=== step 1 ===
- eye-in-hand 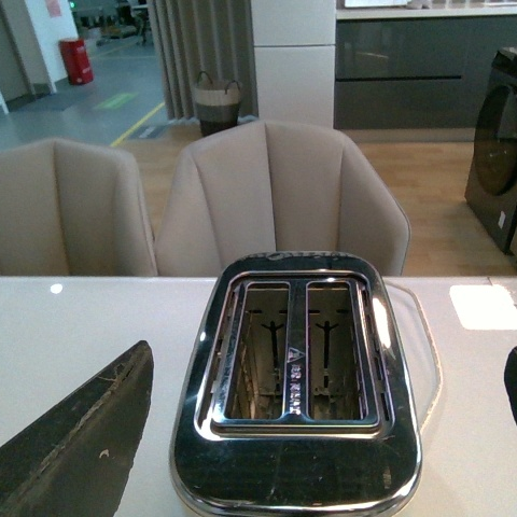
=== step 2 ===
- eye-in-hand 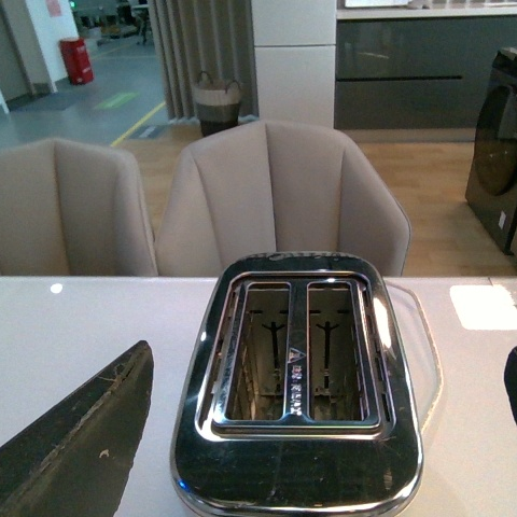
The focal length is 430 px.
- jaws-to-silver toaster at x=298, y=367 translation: 4 mm left, 137 mm down and 140 mm forward
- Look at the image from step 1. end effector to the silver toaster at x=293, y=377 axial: 132 mm
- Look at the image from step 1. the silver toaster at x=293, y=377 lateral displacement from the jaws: 8 mm left
